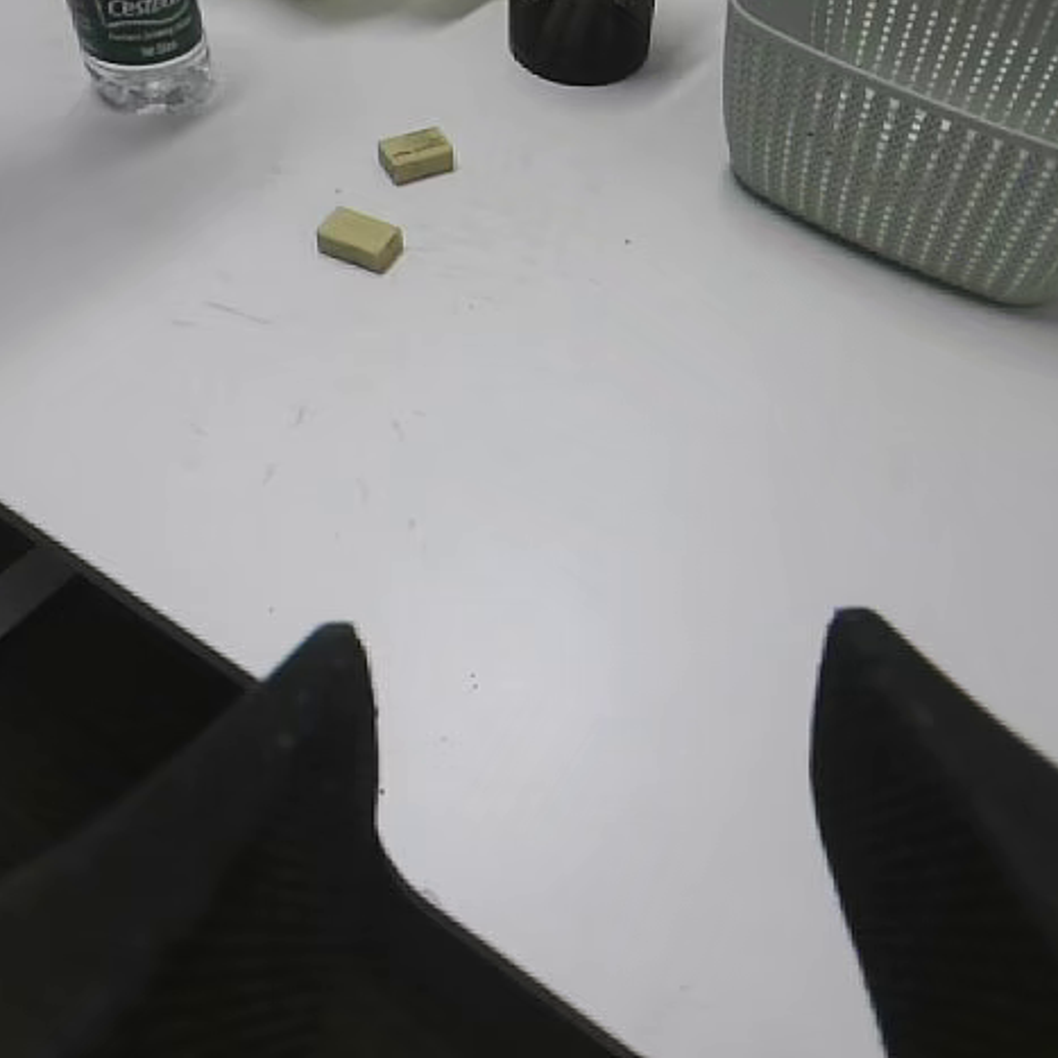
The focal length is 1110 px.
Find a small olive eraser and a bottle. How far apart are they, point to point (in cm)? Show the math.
Small olive eraser: at (352, 236), depth ≈ 49.3 cm
Bottle: at (137, 16), depth ≈ 51.8 cm
Gap in the image plane ≈ 14.9 cm
Depth gap = 51.8 - 49.3 = 2.5 cm
Distance = √(gap in the image plane² + depth gap²) = √(14.9² + 2.5²) = 15.1 cm
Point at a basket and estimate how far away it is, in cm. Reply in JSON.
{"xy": [966, 123], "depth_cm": 45.3}
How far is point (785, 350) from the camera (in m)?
0.487
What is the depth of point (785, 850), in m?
0.347
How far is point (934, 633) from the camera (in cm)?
40.0
